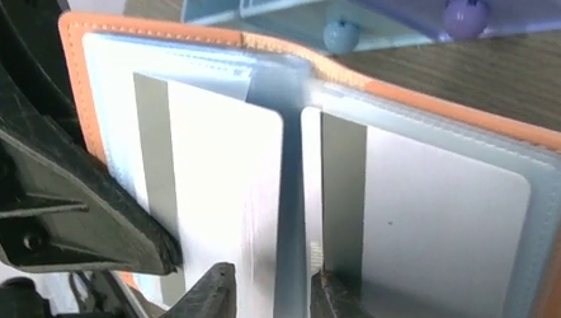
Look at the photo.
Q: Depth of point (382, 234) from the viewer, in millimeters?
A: Estimated at 125 mm.
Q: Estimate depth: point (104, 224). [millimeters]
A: The camera is 180 mm from point (104, 224).
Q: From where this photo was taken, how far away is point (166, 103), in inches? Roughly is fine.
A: Around 6 in.
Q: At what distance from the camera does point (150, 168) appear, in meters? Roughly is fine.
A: Approximately 0.16 m.
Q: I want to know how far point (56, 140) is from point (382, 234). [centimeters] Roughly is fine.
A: Roughly 11 cm.
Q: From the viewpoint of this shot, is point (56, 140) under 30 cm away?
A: yes
